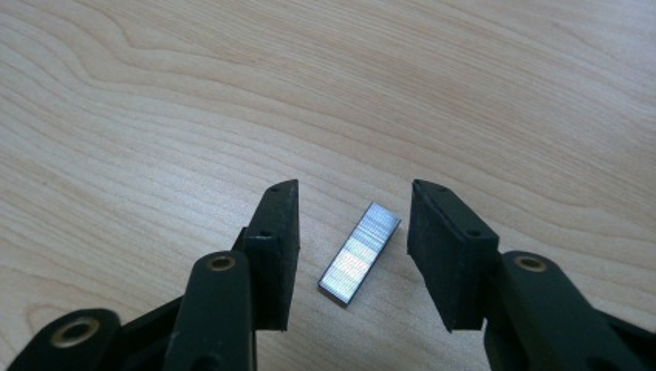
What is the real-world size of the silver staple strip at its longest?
1.4 in
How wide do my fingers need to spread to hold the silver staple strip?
0.5 in
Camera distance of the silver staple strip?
4.5 in
